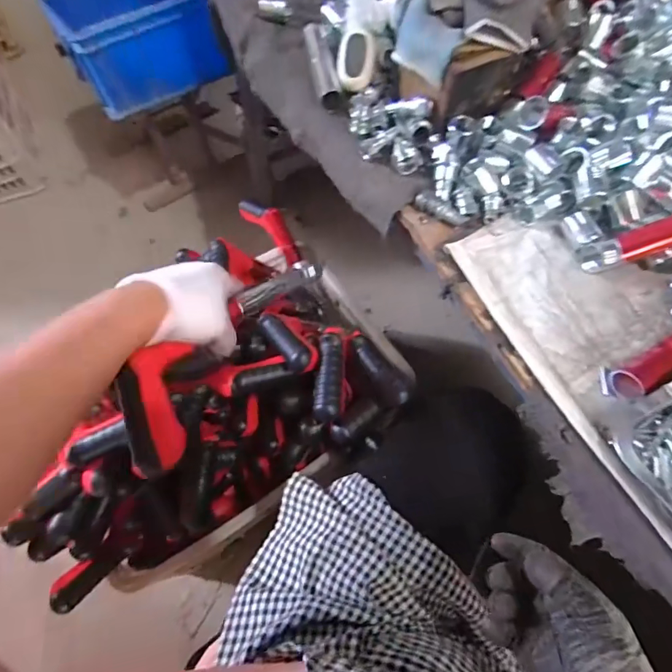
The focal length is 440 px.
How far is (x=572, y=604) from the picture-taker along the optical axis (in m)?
0.307

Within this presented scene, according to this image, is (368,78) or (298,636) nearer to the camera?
(298,636)

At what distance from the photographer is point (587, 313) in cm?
43.4

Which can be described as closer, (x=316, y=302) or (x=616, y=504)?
(x=616, y=504)

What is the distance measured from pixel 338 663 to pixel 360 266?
1.166 meters

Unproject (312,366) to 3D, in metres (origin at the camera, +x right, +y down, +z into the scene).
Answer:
(-0.029, 0.037, 0.538)

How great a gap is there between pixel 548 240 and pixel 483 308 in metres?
0.115

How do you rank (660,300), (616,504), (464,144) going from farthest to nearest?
(464,144) > (660,300) > (616,504)

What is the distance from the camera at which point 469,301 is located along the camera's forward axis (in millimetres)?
432

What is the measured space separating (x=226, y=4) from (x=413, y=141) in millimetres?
386

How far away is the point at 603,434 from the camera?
1.245ft

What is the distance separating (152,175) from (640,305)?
3.867 feet

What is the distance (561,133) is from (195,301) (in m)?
0.407

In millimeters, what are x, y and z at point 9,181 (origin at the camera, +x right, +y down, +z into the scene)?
(-878, -415, 1188)

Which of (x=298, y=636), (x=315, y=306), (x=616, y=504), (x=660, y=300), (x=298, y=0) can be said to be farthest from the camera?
(x=315, y=306)

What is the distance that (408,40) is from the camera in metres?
0.469

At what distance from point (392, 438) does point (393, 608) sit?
18.6cm

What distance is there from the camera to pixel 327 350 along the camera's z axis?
0.546 metres

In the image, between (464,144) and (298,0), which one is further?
(298,0)

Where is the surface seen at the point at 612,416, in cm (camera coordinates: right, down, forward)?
(23.9, 7.0, 38.3)

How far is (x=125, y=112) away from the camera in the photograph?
2.798ft

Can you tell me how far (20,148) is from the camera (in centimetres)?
114.6

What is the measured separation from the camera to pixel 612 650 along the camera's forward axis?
0.960 ft
